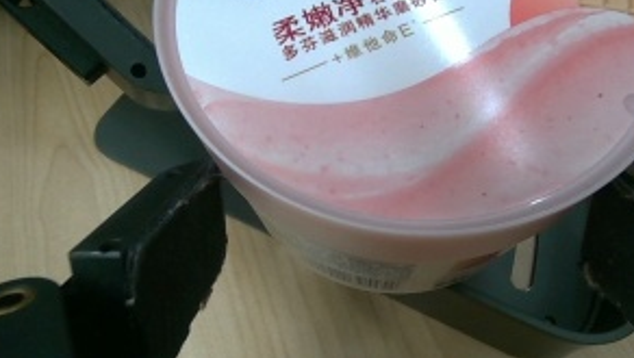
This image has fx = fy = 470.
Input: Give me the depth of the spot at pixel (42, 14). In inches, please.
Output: ~4.0 inches
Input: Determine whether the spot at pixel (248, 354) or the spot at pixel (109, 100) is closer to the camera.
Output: The spot at pixel (248, 354)
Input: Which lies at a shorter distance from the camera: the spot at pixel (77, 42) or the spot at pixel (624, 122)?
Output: The spot at pixel (624, 122)
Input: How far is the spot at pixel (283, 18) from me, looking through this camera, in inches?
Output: ~2.9 inches
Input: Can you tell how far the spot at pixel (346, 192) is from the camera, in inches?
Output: ~2.5 inches
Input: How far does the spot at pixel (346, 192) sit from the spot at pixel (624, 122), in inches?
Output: ~1.6 inches
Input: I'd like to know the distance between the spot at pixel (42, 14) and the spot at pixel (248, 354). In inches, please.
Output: ~4.9 inches
